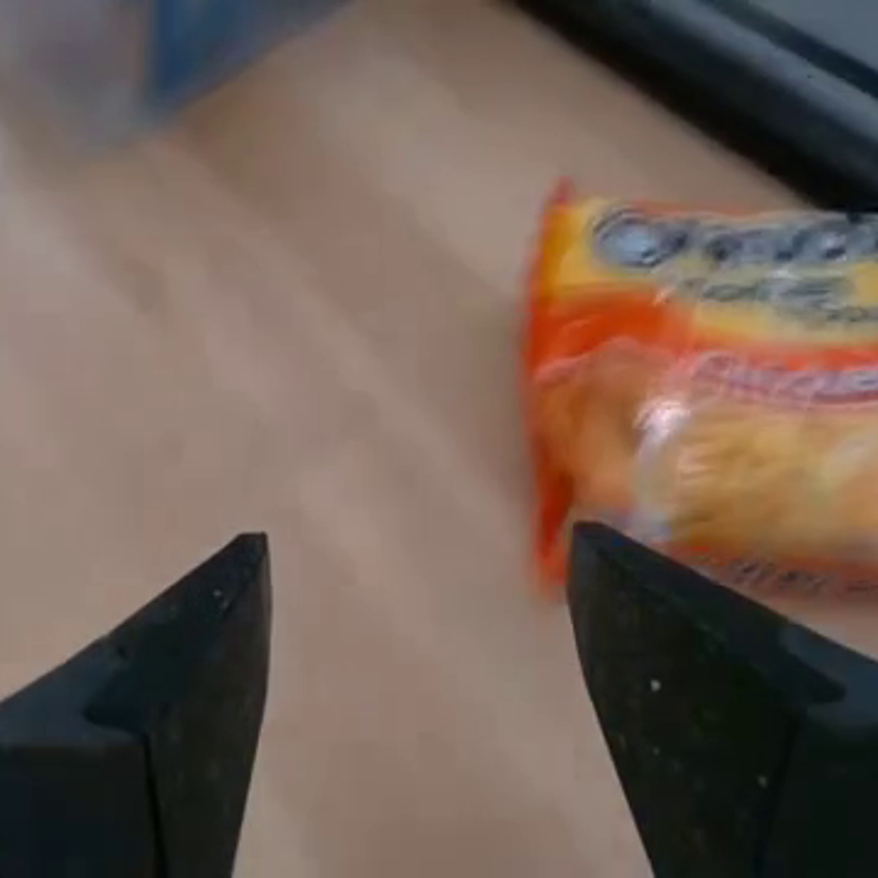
Prompt: How far ahead of the fingertips is the orange packet @ x=815, y=406, measured along the gripper's pointing direction? Roughly is fine. Don't use digits.
Response: eight centimetres

